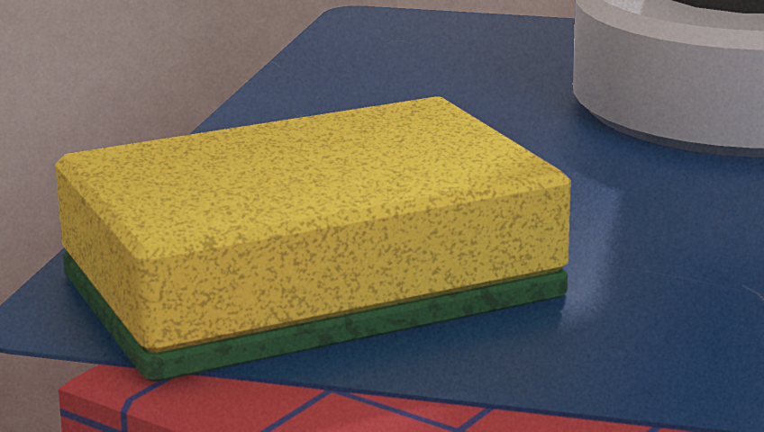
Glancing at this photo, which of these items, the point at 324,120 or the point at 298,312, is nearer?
the point at 298,312

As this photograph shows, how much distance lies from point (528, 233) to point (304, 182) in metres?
0.049

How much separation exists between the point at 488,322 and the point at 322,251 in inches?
1.69

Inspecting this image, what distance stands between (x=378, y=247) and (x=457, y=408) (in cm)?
4.0

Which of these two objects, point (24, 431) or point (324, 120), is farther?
point (24, 431)

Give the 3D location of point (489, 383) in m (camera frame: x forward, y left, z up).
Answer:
(0.357, -0.022, -0.034)

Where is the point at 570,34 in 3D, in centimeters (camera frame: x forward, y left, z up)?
(59.1, -6.2, 6.0)

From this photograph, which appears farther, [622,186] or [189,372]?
[622,186]

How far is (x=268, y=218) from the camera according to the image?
363mm

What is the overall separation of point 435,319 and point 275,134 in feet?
0.202

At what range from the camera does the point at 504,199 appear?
1.244 feet

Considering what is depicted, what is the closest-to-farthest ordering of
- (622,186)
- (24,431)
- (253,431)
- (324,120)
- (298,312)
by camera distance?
(253,431), (298,312), (324,120), (622,186), (24,431)

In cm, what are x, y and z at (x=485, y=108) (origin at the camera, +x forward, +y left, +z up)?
(52.0, -3.0, 3.1)

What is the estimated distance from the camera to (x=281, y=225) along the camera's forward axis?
360mm

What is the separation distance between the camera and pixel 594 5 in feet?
1.635

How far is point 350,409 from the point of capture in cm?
35.0

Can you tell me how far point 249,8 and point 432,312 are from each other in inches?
15.67

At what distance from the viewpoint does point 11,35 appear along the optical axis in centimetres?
64.9

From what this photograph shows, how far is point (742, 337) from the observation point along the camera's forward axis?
376 millimetres

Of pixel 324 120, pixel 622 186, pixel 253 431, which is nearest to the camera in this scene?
pixel 253 431

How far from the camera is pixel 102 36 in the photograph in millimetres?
688

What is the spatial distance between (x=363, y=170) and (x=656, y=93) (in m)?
0.122

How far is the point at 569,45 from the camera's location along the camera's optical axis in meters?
0.579
